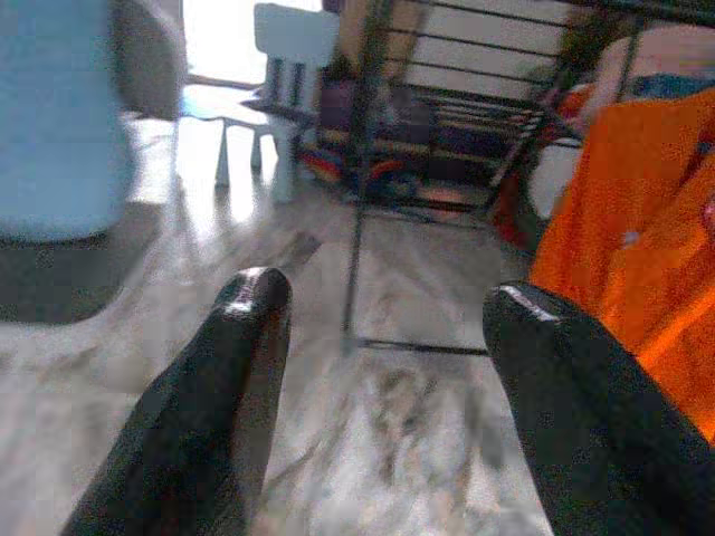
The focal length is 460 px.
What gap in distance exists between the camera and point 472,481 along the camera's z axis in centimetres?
91.4

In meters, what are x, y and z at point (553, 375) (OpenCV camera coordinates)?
(0.030, 0.017, 0.072)

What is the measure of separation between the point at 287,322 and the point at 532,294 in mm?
50

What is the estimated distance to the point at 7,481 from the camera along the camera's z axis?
0.795 meters

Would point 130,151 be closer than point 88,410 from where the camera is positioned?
Yes

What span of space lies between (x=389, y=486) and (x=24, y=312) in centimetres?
67.7

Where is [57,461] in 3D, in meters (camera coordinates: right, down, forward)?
(-0.559, 0.347, 0.828)

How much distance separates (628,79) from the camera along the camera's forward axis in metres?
1.087

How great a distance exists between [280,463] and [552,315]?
2.956ft

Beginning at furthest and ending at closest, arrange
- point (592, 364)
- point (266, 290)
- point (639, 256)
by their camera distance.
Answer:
1. point (639, 256)
2. point (266, 290)
3. point (592, 364)

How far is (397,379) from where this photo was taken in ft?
3.584

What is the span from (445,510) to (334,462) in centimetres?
22.8

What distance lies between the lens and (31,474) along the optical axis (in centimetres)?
80.9

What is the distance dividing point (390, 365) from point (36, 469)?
0.735 metres

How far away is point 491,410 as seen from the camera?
1.064 m

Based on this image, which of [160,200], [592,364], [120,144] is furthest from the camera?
[160,200]

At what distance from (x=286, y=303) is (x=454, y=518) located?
90.4 centimetres

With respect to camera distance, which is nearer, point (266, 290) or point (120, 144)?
point (266, 290)

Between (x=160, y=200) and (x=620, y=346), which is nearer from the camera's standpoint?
(x=620, y=346)

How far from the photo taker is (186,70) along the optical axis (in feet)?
2.335

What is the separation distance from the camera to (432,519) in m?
0.842

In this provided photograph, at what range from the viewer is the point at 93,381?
0.954m

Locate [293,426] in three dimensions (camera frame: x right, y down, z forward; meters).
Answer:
(-0.146, 0.324, 0.950)
